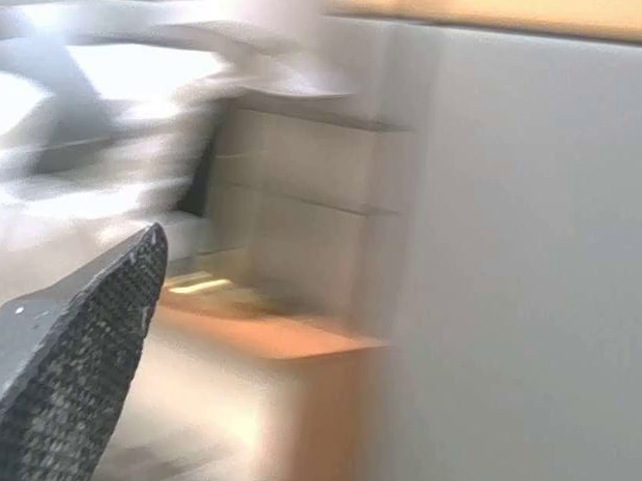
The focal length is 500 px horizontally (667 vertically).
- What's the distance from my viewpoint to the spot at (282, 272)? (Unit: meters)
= 0.992
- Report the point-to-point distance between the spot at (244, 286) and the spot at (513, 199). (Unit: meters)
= 0.522
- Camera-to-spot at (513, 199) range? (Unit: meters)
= 0.807
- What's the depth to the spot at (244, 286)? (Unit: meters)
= 1.016
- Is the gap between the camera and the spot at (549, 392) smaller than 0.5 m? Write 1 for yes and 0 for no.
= 0
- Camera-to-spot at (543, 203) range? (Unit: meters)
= 0.785
